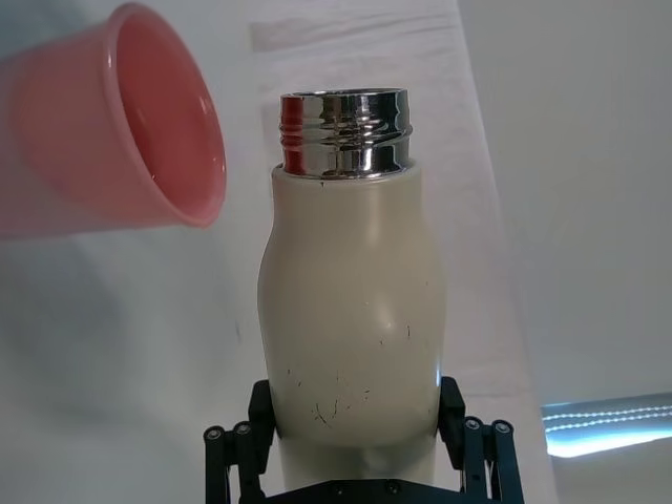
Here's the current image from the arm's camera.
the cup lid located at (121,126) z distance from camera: 10 cm.
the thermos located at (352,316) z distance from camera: 12 cm.
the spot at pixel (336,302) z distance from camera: 12 cm.
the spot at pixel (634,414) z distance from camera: 65 cm.
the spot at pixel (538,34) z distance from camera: 60 cm.
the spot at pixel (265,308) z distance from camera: 14 cm.
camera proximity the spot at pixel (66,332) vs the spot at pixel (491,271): The spot at pixel (66,332).
